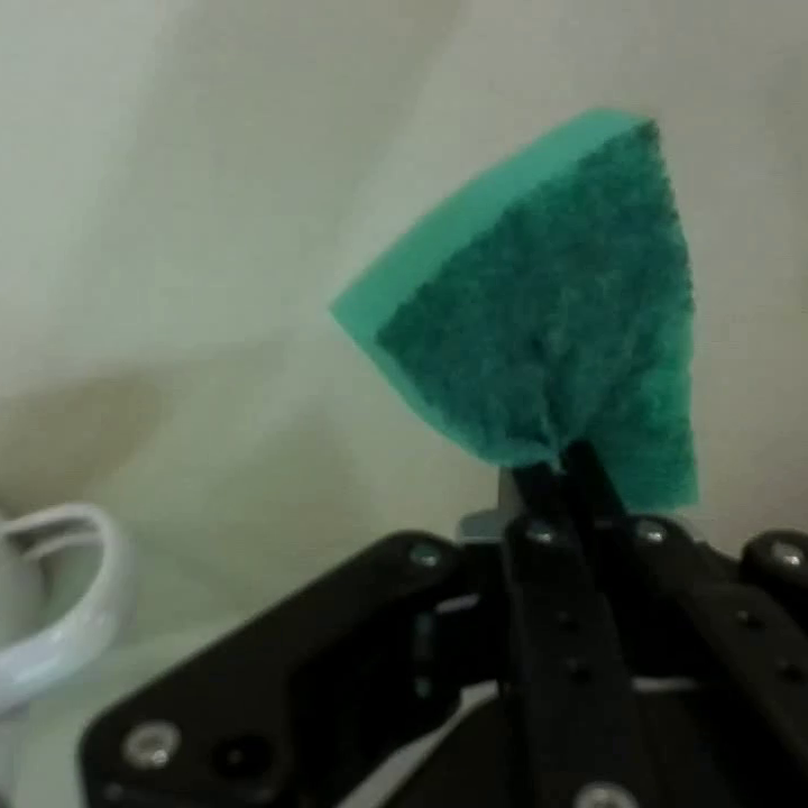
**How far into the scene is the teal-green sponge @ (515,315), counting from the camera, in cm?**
Estimated at 14.0 cm.

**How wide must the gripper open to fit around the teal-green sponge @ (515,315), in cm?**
About 5.3 cm, judging by the image.

